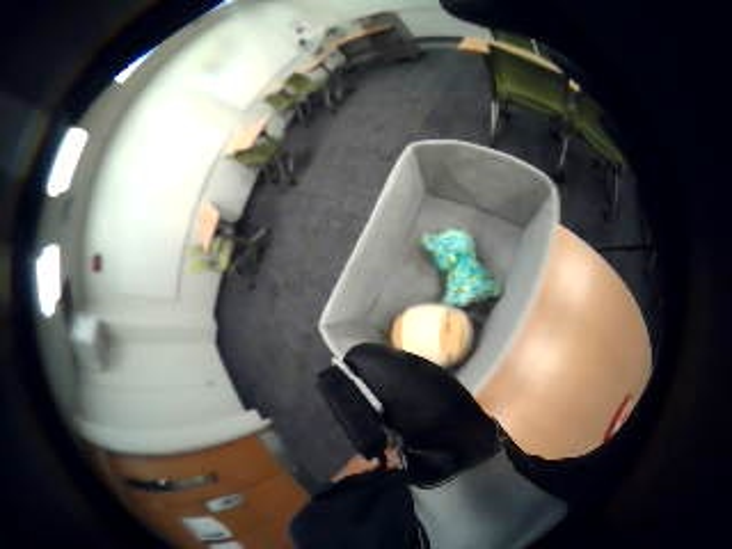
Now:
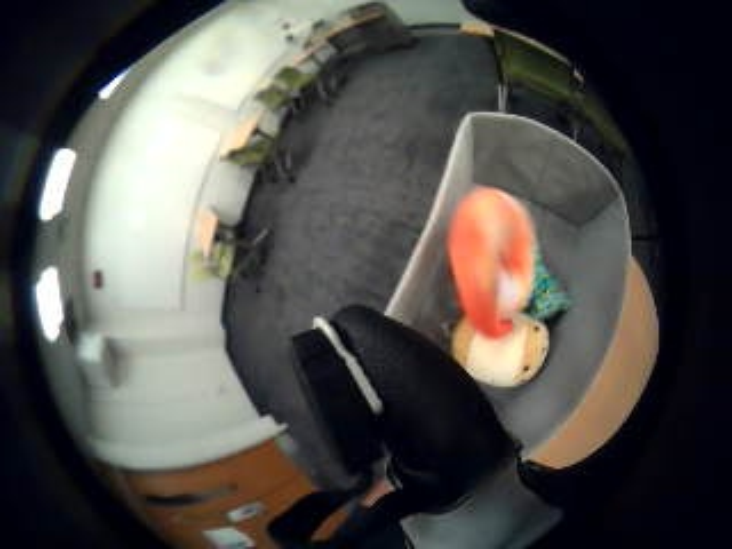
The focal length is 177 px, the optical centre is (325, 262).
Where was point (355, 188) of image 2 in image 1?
[355, 194]
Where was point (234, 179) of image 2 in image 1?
[237, 178]
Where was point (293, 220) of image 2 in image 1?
[292, 221]
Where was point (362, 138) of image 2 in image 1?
[364, 147]
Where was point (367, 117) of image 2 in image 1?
[370, 127]
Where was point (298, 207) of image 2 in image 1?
[298, 208]
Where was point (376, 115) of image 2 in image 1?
[379, 126]
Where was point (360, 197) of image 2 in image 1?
[359, 202]
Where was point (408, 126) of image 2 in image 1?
[409, 139]
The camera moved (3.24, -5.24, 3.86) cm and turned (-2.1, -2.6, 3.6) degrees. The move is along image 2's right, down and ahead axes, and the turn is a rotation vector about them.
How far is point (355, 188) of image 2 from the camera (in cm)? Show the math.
In image 1: (355, 194)
Lens distortion: small
Without the rotation = (355, 194) rotated by (2.1, 2.6, -3.6) degrees = (359, 184)
Parallax in x = 359 - 355 = 4 px, too small to triangulate
Depth by eye: about 136.1 cm
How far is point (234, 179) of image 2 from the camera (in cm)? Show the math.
In image 1: (237, 178)
Lens distortion: too large to triangulate
Depth by eye: about 221.1 cm
